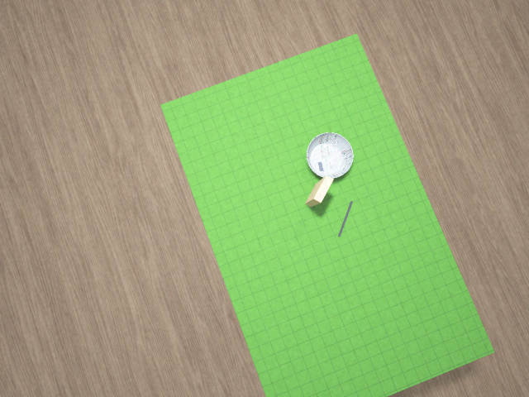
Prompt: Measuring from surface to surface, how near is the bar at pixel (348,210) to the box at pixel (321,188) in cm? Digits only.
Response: 12.3

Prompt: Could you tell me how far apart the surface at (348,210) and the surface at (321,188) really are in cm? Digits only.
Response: 25.2

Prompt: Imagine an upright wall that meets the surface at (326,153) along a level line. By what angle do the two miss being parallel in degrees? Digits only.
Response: 90

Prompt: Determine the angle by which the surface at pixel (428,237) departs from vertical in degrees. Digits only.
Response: 90

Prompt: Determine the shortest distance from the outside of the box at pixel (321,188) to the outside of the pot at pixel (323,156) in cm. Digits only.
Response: 2.1

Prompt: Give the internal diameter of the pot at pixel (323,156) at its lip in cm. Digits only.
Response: 16.8

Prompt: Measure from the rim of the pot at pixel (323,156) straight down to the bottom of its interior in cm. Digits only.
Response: 6.3

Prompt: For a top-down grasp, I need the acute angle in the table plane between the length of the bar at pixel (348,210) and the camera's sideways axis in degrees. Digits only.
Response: 69

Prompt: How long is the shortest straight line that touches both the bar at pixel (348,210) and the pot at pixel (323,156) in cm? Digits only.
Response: 11.2

